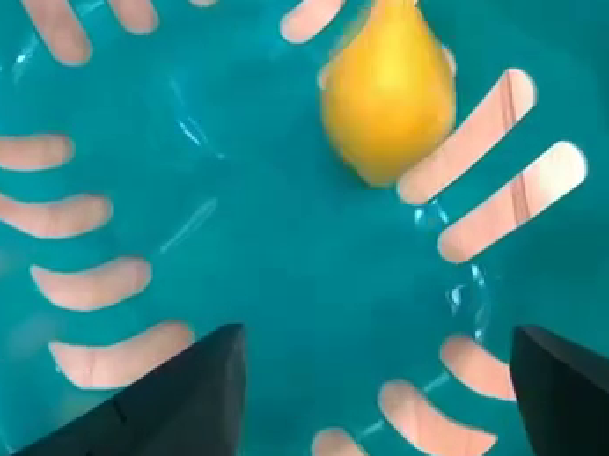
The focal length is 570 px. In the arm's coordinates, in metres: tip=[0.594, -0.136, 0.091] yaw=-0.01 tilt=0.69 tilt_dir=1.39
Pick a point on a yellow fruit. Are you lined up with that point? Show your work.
Yellow fruit: pixel (386, 87)
Where the gripper would land if lowered straight down: (338, 389)
Gap right in the picture ≈ 0.008 m
Gap up in the picture ≈ 0.086 m
Picture right, in the arm's axes = (cos(yaw), sin(yaw)) = (cos(-0.01), sin(-0.01)) = (1.000, -0.010)
Picture up, in the arm's axes = (-sin(yaw), cos(yaw)) = (0.010, 1.000)
Move = gap right × picture right + gap up × picture up = 0.008 × (1.000, -0.010) + 0.086 × (0.010, 1.000) = (0.009, 0.086) m
New position = tip + move = (0.594, -0.136) + (0.009, 0.086) = (0.603, -0.050) m
Distance to move = √(0.009² + 0.086²) = 0.086 m
Lined up (within 0.02 m)? 0.086 ≥ 0.02, so no
